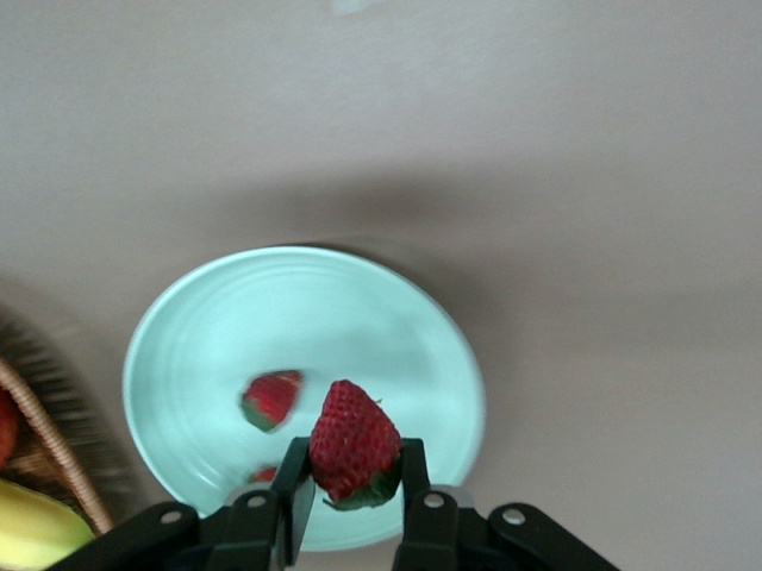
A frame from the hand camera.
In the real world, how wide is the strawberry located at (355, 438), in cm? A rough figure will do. About 3 cm.
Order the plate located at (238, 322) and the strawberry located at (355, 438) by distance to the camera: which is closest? The strawberry.
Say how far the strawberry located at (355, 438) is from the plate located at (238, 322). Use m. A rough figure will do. About 0.14 m.
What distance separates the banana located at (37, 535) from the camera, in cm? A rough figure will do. About 26 cm.
